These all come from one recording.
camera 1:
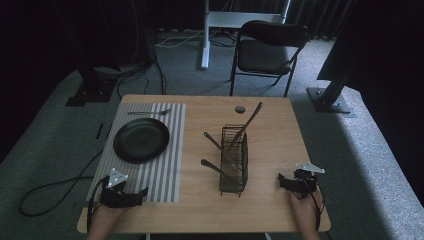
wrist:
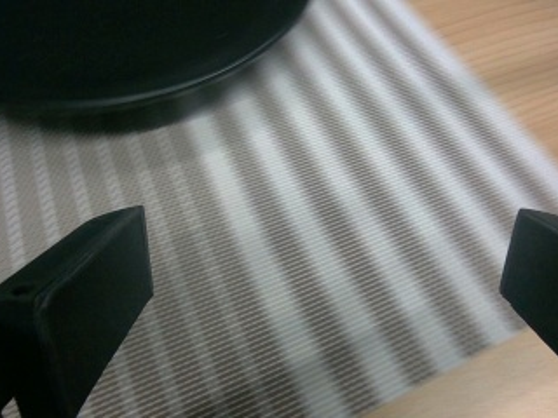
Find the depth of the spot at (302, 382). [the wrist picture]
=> Roughly 12.5 cm from the viewpoint.
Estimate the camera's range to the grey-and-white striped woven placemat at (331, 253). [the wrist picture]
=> Looks like 14.7 cm.
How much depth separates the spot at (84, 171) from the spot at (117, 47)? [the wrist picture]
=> Approximately 2.7 cm.
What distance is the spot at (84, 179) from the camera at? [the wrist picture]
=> About 16.0 cm.
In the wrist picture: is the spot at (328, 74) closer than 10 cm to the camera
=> No.
